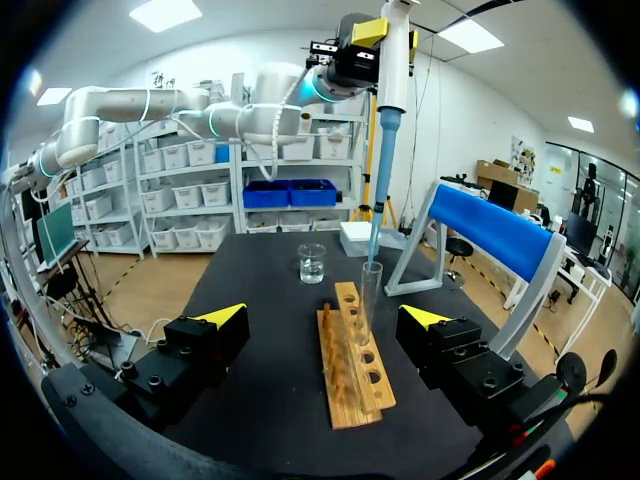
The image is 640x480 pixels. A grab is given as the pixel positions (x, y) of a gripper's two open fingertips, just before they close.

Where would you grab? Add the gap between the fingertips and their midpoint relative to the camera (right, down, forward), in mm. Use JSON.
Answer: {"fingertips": [[295, 260], [329, 259]], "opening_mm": 83, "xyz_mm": [-30, 63, 513]}

